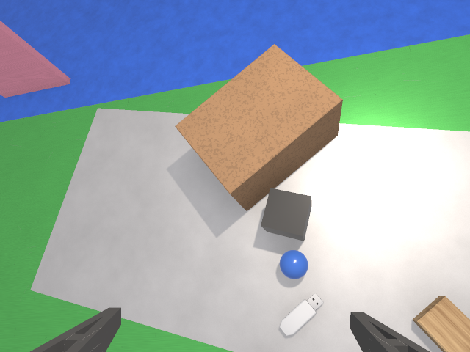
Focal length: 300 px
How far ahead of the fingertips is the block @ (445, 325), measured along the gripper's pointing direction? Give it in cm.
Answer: Approx. 15.0 centimeters.
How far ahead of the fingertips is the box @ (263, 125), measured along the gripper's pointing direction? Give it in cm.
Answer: Approx. 19.7 centimeters.
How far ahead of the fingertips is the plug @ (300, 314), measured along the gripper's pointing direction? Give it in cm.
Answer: Approx. 18.7 centimeters.
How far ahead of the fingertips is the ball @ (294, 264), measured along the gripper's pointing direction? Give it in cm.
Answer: Approx. 18.7 centimeters.
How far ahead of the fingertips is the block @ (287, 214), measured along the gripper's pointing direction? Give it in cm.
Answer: Approx. 19.5 centimeters.
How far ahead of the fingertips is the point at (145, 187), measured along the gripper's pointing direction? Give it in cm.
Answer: Approx. 29.5 centimeters.
